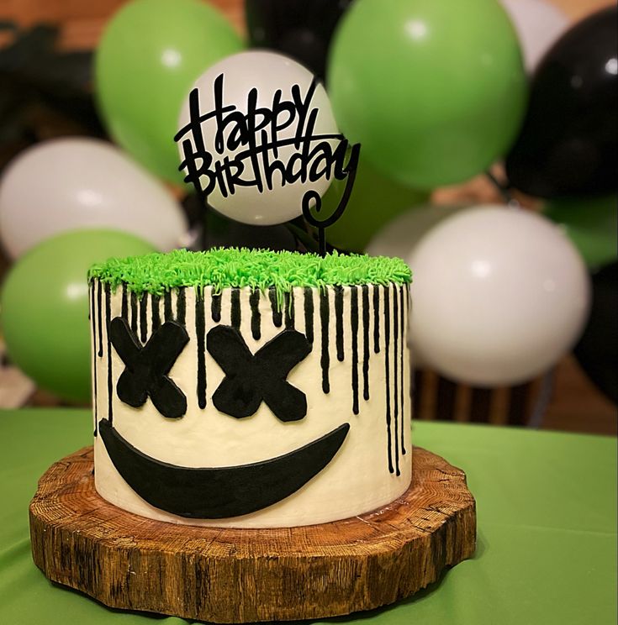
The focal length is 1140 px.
The distance of point 275,143 from the wooden tree stump slab @ 249,554 is about 11.0 inches.
The black acrylic topper @ 265,149 is at a depth of 30.9 inches.
The cake topper @ 264,142 sits 30.9 inches from the camera.
The birthday cake @ 250,385 has a depth from the camera of 29.5 inches.
